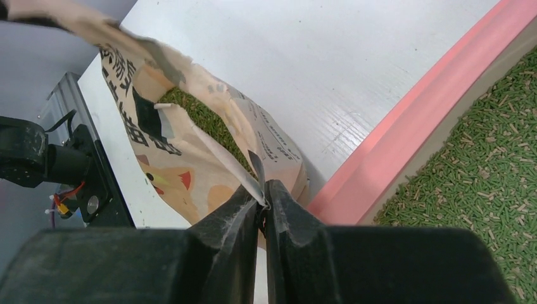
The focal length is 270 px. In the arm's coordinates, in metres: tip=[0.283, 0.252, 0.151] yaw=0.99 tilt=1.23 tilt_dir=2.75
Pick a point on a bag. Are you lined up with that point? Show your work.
Bag: pixel (194, 173)
Going straight down, the gripper lands at: (333, 209)
Error right in the image ≈ -0.066 m
Error up in the image ≈ 0.017 m
Image right, in the arm's axes = (cos(yaw), sin(yaw)) = (cos(0.99), sin(0.99)) = (0.549, 0.836)
Image up, in the arm's axes = (-sin(yaw), cos(yaw)) = (-0.836, 0.549)
Move = error right · image right + error up · image up = -0.066 · (0.549, 0.836) + 0.017 · (-0.836, 0.549) = (-0.050, -0.046) m
Target = tip + move = (0.283, 0.252) + (-0.050, -0.046) = (0.233, 0.206) m
Length of the move = √((-0.050)² + (-0.046)²) = 0.068 m
Lined up (within 0.02 m)? 0.068 ≥ 0.02, so no
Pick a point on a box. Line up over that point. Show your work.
Box: pixel (407, 137)
Going straight down, the gripper lands at: (333, 209)
Error right in the image ≈ 0.074 m
Error up in the image ≈ 0.022 m
Image right, in the arm's axes = (cos(yaw), sin(yaw)) = (cos(0.99), sin(0.99)) = (0.549, 0.836)
Image up, in the arm's axes = (-sin(yaw), cos(yaw)) = (-0.836, 0.549)
Move = error right · image right + error up · image up = 0.074 · (0.549, 0.836) + 0.022 · (-0.836, 0.549) = (0.022, 0.074) m
Target = tip + move = (0.283, 0.252) + (0.022, 0.074) = (0.305, 0.326) m
Length of the move = √(0.022² + 0.074²) = 0.077 m
Lined up before the move (within 0.02 m)? 0.077 ≥ 0.02, so no
